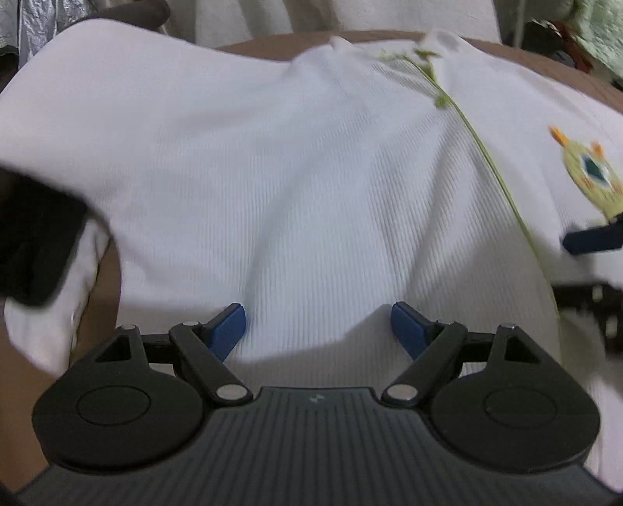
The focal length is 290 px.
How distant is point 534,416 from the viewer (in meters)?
0.046

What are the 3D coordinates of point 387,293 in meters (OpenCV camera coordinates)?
(0.042, 0.020, 0.164)

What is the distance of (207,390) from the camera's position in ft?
0.212

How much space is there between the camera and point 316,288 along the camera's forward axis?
168mm

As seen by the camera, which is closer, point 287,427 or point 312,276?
point 287,427

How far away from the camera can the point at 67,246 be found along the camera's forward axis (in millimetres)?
179

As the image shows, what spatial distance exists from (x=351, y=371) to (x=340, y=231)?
0.087 meters

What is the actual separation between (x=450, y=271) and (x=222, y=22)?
0.881m

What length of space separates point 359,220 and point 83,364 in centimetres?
17.0

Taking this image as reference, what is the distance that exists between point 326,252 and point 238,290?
0.060 m

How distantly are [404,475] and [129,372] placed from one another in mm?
71

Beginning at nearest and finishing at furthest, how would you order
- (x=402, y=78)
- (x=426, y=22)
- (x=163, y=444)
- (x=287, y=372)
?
(x=163, y=444)
(x=287, y=372)
(x=402, y=78)
(x=426, y=22)

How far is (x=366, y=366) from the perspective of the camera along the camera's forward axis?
0.482ft

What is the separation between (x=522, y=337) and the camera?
8.1cm

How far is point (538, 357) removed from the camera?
0.069 metres

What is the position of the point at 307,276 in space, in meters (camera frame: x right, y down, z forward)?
(-0.004, 0.010, 0.173)

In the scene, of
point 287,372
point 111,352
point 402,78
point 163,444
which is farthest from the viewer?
point 402,78

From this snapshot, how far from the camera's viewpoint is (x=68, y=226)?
180 millimetres

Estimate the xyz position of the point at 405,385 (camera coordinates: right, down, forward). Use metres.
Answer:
(0.023, 0.032, 0.067)

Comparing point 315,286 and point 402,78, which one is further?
point 402,78

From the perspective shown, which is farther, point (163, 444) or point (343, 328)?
point (343, 328)

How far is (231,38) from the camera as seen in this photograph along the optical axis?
2.079ft

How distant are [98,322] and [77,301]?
0.098 ft
